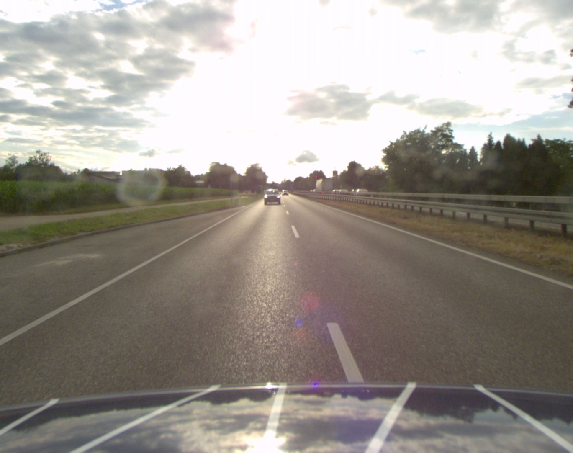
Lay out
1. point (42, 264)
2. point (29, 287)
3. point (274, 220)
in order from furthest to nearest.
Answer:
point (274, 220) → point (42, 264) → point (29, 287)

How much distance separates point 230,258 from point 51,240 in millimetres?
6490

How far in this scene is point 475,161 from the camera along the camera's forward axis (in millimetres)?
55480

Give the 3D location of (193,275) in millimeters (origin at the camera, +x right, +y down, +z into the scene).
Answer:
(-1875, 961, 7738)

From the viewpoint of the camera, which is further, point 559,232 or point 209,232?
point 209,232

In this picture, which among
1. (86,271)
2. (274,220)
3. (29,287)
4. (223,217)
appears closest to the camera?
(29,287)

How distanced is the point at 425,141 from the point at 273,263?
4748 centimetres

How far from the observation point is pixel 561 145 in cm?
7357

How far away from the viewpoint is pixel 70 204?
23.9 m

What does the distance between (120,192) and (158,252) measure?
22676 mm

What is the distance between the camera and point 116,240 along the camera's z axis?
13.2 m

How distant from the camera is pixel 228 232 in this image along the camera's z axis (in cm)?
1529

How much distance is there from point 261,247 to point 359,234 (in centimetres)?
398

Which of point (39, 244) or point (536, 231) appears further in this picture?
point (536, 231)

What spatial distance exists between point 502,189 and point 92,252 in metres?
46.0

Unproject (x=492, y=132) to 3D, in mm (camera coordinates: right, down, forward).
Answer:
(27196, -12446, 49702)

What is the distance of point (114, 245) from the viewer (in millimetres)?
12144

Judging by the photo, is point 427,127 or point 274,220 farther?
point 427,127

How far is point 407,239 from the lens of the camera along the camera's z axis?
11.7 m

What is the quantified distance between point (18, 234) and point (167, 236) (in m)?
4.57

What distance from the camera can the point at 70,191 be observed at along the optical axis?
2506 centimetres

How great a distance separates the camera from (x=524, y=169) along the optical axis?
4148 centimetres

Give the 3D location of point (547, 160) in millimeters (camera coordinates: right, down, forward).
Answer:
(26977, -6873, 39079)
